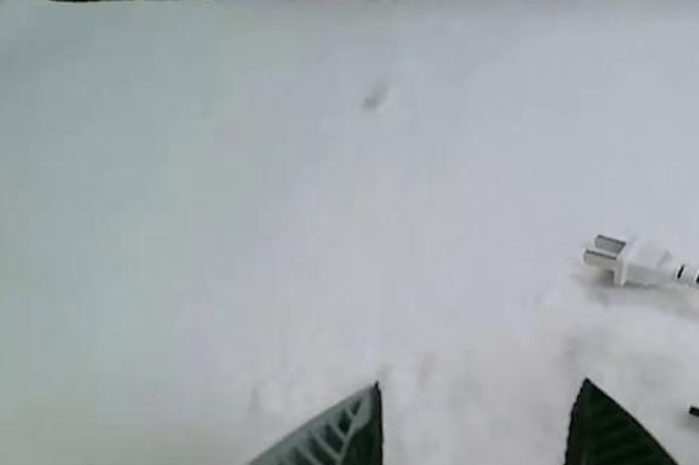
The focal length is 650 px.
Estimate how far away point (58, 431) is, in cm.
25.9
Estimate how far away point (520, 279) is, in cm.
28.0
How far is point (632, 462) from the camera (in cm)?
10.2
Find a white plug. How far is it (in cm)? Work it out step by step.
Location: (638, 262)
Endpoints: (583, 258), (696, 266)
Size in pixels = √((696 − 583)² + (266 − 258)²) = 113 px
Real size ≈ 4.4 cm
Distance from the camera = focal length × real size / size in pixels = 650 × 4.4 / 113 = 25.3 cm
